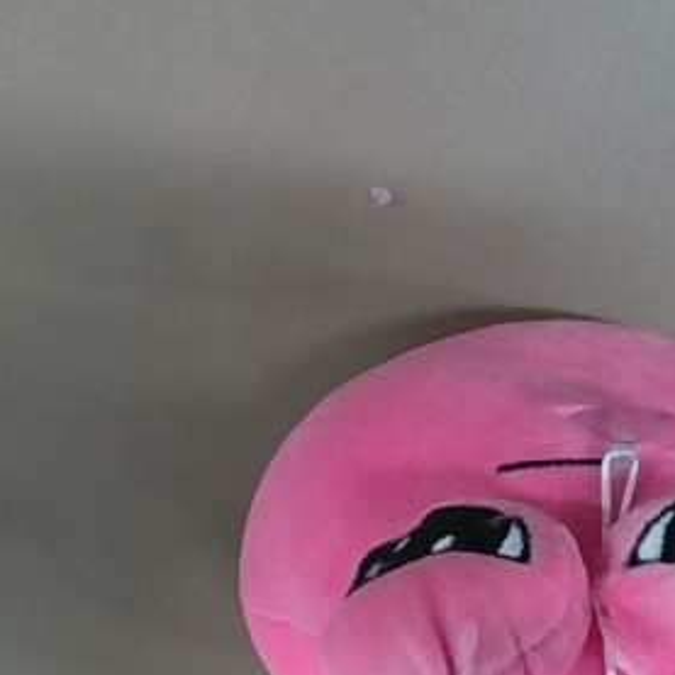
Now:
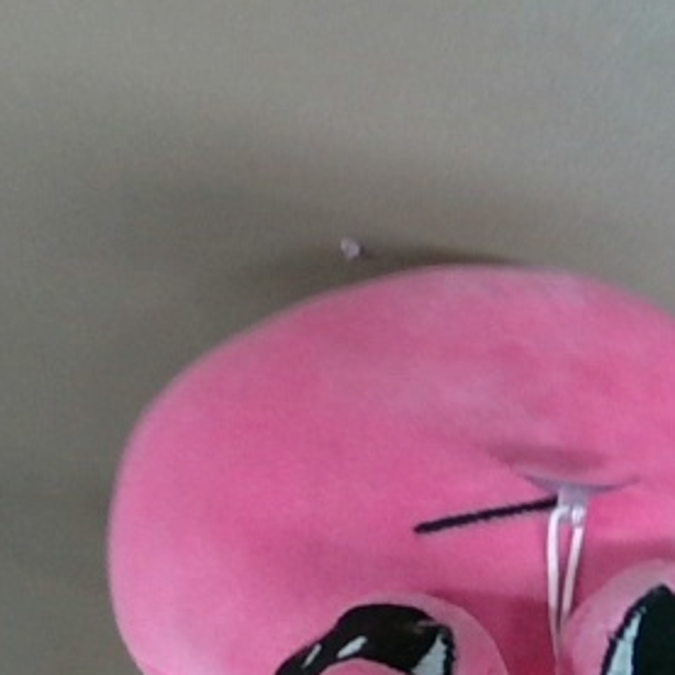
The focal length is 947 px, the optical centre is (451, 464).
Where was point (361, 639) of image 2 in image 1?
[450, 537]
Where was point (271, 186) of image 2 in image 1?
[300, 138]
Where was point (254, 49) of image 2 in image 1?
[275, 1]
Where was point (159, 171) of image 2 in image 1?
[188, 132]
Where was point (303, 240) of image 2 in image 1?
[335, 190]
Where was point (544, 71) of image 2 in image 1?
[566, 0]
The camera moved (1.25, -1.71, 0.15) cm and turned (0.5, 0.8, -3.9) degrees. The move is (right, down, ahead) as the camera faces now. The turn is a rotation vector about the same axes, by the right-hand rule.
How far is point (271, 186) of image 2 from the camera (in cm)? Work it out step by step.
Match in image 1: (300, 138)
Lens distortion: small
Corrected for the turn = (300, 138) rotated by (-0.5, -0.8, 3.9) degrees = (309, 137)
Disparity in y = 137 - 186 = -49 px
Pixels from centre = 137 - 464 = -327 px
Depth = (focal length * move down - pixels from centre * move ahead) / disparity = (947 * (-1.71) - (-327) * 0.15) / (-49) = (-1619.37 - (-49.05)) / (-49) = -1570.32 / (-49) = 32.0 cm
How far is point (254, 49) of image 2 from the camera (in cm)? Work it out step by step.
Match in image 1: (275, 1)
Lens distortion: small
Corrected for the turn = (275, 1) rotated by (-0.5, -0.8, 3.9) degrees = (294, -1)
Disparity in y = -1 - 49 = -50 px
Pixels from centre = -1 - 464 = -465 px
Depth = (focal length * move down - pixels from centre * move ahead) / disparity = (947 * (-1.71) - (-465) * 0.15) / (-50) = (-1619.37 - (-69.75)) / (-50) = -1549.62 / (-50) = 31.0 cm
